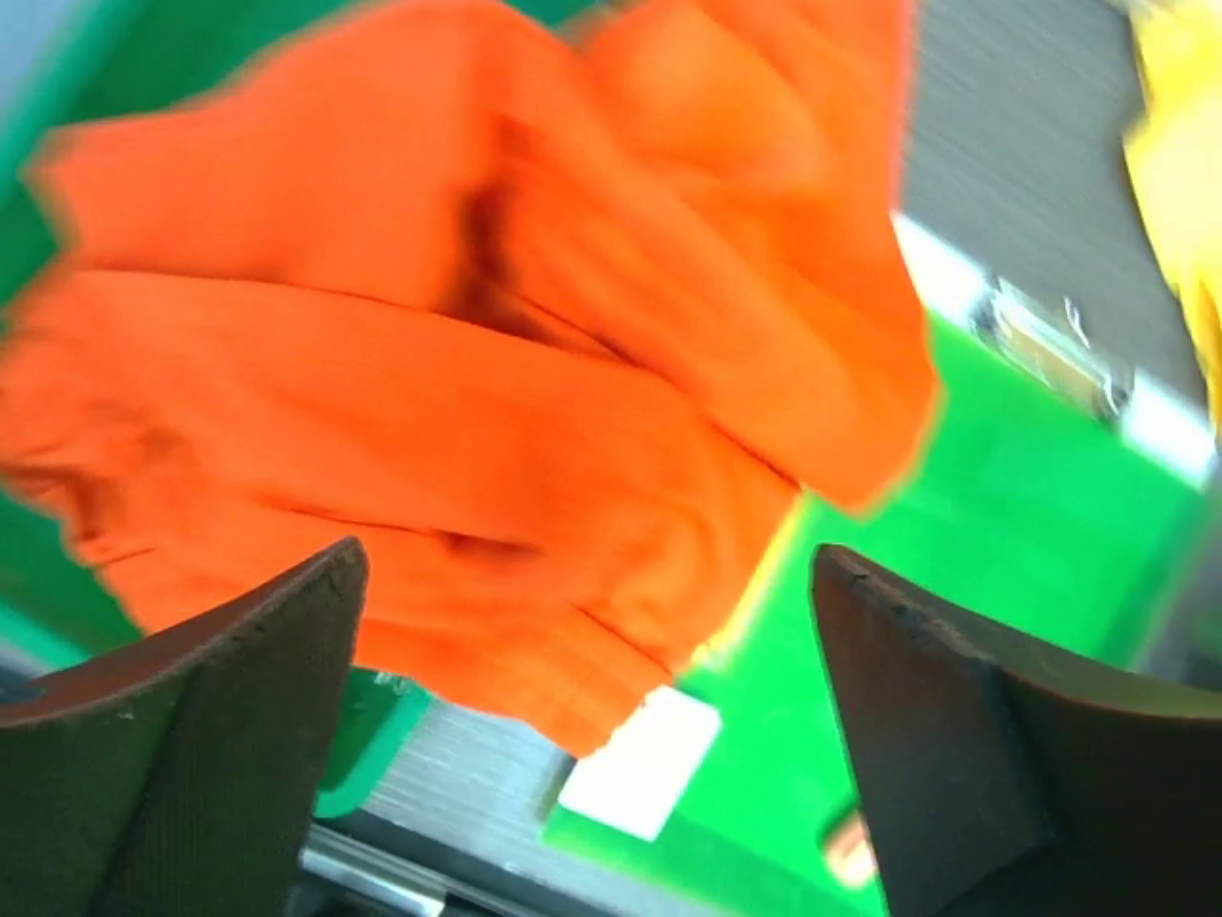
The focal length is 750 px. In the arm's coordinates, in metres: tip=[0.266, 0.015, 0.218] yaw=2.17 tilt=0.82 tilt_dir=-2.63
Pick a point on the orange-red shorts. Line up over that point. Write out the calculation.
Orange-red shorts: at (478, 383)
Where the gripper would land: (570, 501)
Offset right in the image ≈ -0.029 m
Offset up in the image ≈ 0.038 m
Image right, in the arm's axes = (cos(yaw), sin(yaw)) = (cos(2.17), sin(2.17)) = (-0.564, 0.826)
Image up, in the arm's axes = (-sin(yaw), cos(yaw)) = (-0.826, -0.564)
Move = offset right × image right + offset up × image up = -0.029 × (-0.564, 0.826) + 0.038 × (-0.826, -0.564) = (-0.015, -0.045) m
Goal = tip + move = (0.266, 0.015) + (-0.015, -0.045) = (0.251, -0.030) m
Distance to move = √((-0.015)² + (-0.045)²) = 0.047 m
Lined up before the move (within 0.02 m)? 0.047 ≥ 0.02, so no
